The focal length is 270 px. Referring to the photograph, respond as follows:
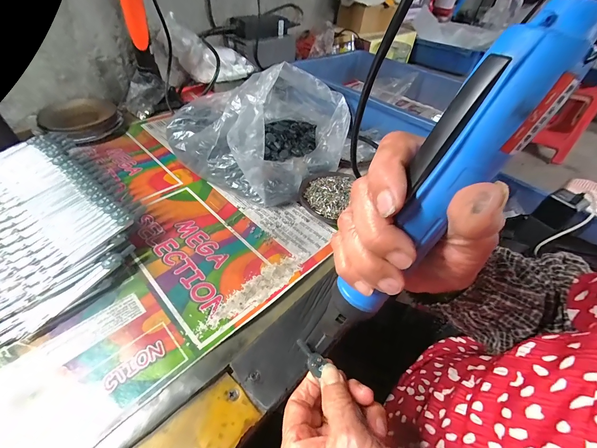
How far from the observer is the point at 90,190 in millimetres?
324

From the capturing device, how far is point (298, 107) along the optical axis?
468 mm

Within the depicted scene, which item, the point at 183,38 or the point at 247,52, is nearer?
the point at 183,38

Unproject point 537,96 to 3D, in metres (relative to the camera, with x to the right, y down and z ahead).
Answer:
(0.089, -0.047, 0.100)

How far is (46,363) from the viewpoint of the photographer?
0.223 metres

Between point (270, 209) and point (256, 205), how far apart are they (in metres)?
0.020

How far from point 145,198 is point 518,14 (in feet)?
5.955

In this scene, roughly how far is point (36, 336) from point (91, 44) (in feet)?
1.668

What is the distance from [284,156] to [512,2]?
62.22 inches

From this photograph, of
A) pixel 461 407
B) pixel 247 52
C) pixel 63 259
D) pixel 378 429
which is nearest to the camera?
pixel 378 429

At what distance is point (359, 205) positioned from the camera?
142mm

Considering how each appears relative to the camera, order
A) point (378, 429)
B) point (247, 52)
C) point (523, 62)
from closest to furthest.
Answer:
1. point (523, 62)
2. point (378, 429)
3. point (247, 52)

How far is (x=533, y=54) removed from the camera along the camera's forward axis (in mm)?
97

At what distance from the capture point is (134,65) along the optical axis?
0.542m

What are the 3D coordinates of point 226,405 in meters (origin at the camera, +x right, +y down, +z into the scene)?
(-0.057, 0.143, 0.213)

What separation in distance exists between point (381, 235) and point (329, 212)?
0.225m

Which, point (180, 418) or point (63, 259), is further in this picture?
point (63, 259)

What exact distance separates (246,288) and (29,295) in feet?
0.648

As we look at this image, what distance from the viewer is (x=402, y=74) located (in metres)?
0.716

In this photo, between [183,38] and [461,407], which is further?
[183,38]

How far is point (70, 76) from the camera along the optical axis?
1.605ft

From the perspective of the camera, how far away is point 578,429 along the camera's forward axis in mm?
150

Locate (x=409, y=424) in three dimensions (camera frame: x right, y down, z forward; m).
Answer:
(0.107, 0.193, 0.260)
